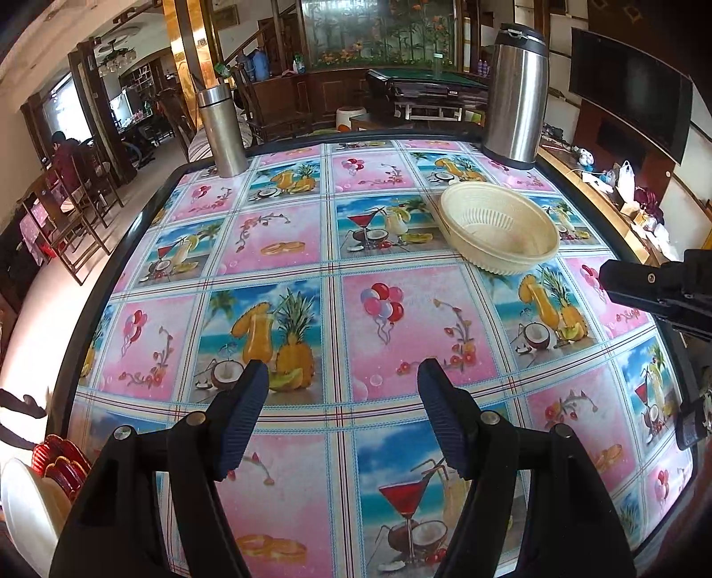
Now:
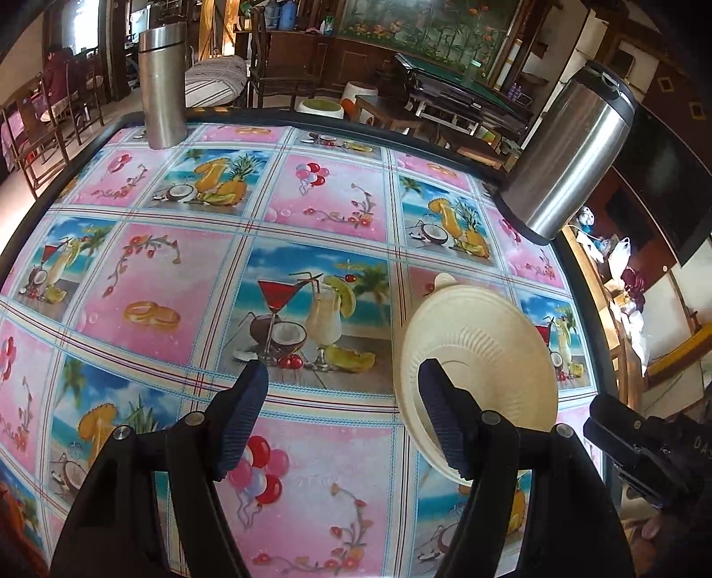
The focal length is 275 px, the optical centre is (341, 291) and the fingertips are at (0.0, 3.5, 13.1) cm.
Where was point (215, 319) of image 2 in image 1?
[329, 237]
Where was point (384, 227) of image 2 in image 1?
[411, 180]
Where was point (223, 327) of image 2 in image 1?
[335, 240]
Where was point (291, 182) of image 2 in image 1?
[343, 171]
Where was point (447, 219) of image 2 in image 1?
[450, 168]
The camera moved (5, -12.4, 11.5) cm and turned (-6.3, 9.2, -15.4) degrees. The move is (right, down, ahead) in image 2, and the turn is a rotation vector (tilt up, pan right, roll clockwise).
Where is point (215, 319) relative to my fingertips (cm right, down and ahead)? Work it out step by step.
Match in image 1: (329, 237)
Lens distortion: small
With the camera's turn undone = (329, 237) rotated by (6.3, -9.2, 15.4) degrees = (303, 197)
Disparity in y = 197 - 319 = -122 px
Pixels from centre = 197 - 291 = -94 px
Depth = (focal length · move down - pixels from centre · move ahead) / disparity = (275 · (-12.4) - (-94) · 11.5) / (-122) = (-3410 - (-1081)) / (-122) = -2329 / (-122) = 19.1 cm
Right of the camera ≈ -9.5 cm
Down from the camera ≈ 2.1 cm
Offset = (right, down, depth) - fingertips = (-9.5, 2.1, 19.1) - (0.0, 3.5, 13.1) = (-9.5, -1.4, 6.0) cm
Between the fingers? no
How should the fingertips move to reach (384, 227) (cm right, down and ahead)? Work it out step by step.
Match in image 1: (411, 180)
Lens distortion: too large to triangulate
Depth by eye ≈ 27.7 cm
Right of the camera ≈ 4.4 cm
Down from the camera ≈ -6.6 cm
Offset = (right, down, depth) - fingertips = (4.4, -6.6, 27.7) - (0.0, 3.5, 13.1) = (4.4, -10.1, 14.6) cm
Between the fingers? no
